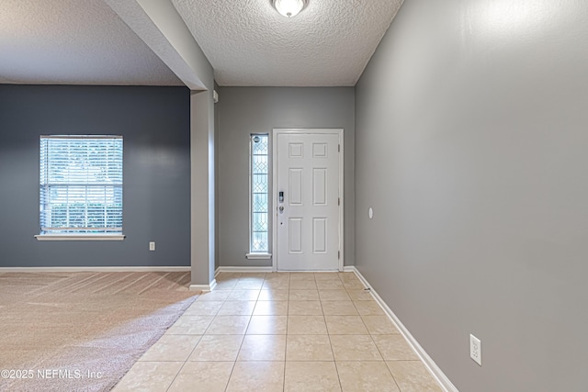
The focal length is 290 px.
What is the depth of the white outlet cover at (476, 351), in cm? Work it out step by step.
Endpoints: (469, 334), (481, 365)
True size ≈ 16.0 cm
Size in pixels = sqrt((481 - 469)^2 + (365 - 334)^2) = 33 px
Depth = focal length * true size / size in pixels = 290 * 16.0 / 33 = 140.6 cm
